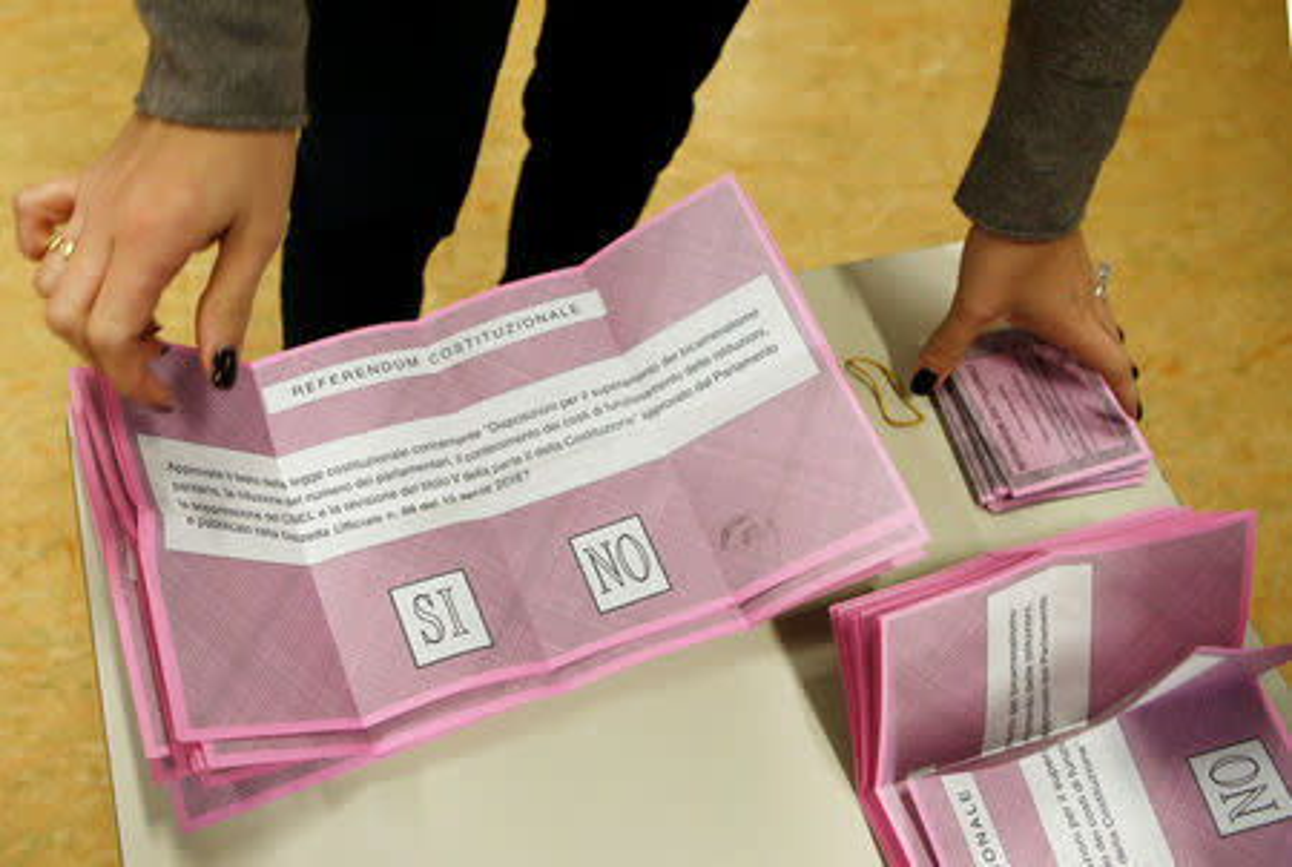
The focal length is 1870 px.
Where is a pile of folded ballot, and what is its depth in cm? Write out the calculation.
Pixel: (475, 506)
Edges: (119, 627), (842, 386)
Span in the image = sqrt((842 - 119)^2 + (627 - 386)^2) = 762 px
Physical span ≈ 33.0 cm
Depth = focal length * physical span / span in the image = 1870 * 33.0 / 762 = 81.0 cm
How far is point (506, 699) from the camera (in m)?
0.79
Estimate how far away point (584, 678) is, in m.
0.80
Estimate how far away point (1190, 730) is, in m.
0.81
